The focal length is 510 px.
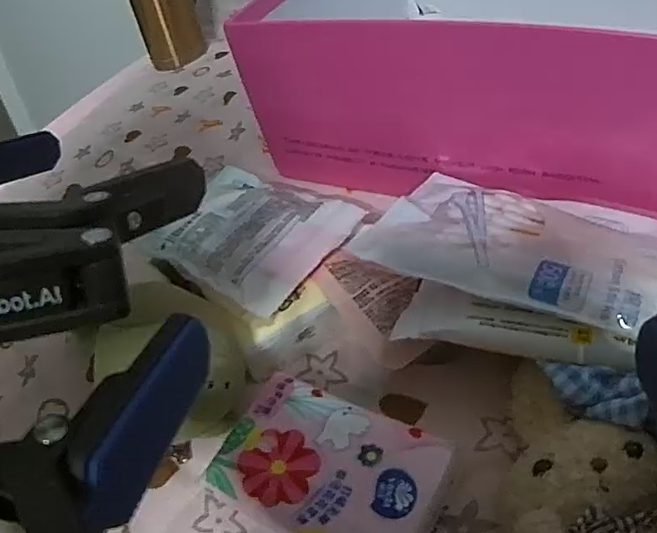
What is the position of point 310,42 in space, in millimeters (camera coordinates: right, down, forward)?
(-11, -104, 224)

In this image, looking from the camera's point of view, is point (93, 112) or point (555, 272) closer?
point (555, 272)

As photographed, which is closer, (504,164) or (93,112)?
(504,164)

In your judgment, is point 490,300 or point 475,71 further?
point 475,71

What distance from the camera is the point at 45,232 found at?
10.9 centimetres

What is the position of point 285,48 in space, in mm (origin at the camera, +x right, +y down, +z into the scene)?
(-24, -106, 235)

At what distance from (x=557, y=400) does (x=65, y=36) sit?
3.637ft

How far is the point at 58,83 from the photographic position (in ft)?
3.434

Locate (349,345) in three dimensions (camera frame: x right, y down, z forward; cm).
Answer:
(0.8, 3.4, 21.8)

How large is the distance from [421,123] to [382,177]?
4.8 cm

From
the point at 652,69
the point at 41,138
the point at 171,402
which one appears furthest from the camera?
the point at 41,138

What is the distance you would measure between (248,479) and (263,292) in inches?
3.10

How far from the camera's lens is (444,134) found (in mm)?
227

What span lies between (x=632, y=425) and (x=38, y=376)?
0.273 meters

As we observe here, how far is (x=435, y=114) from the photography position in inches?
8.68

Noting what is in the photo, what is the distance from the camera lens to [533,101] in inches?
7.44

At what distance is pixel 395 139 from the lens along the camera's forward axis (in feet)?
0.805

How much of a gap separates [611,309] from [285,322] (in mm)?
122

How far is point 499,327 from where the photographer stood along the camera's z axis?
0.541ft

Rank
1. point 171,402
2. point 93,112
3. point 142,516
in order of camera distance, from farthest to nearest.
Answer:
1. point 93,112
2. point 142,516
3. point 171,402

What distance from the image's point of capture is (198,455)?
0.641ft

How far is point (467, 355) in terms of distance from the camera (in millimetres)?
198

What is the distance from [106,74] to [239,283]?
88.4 centimetres
